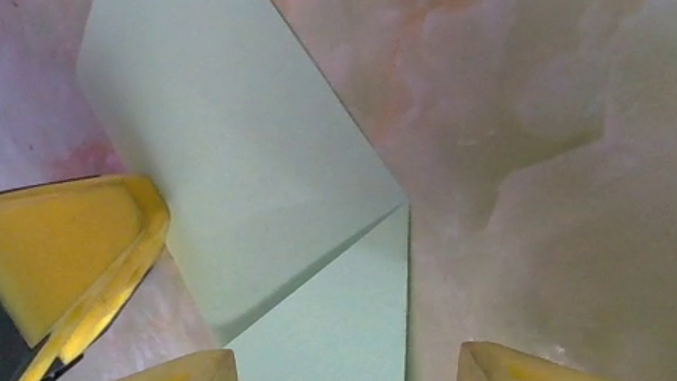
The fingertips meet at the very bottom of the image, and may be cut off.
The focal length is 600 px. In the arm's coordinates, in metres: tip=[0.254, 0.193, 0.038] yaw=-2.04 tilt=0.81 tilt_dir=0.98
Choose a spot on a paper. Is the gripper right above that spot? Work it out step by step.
Paper: pixel (227, 126)
Going straight down, the gripper lands at: (450, 303)
Gap right in the picture: about -0.065 m
Gap up in the picture: about 0.021 m
Picture right, in the arm's axes = (cos(yaw), sin(yaw)) = (cos(-2.04), sin(-2.04)) = (-0.452, -0.892)
Picture up, in the arm's axes = (-sin(yaw), cos(yaw)) = (0.892, -0.452)
Move = gap right * picture right + gap up * picture up = -0.065 * (-0.452, -0.892) + 0.021 * (0.892, -0.452) = (0.048, 0.048) m
New position = tip + move = (0.254, 0.193) + (0.048, 0.048) = (0.302, 0.241) m
Length of the move = sqrt(0.048^2 + 0.048^2) = 0.068 m
Lined up (within 0.02 m)? 0.068 >= 0.02, so no
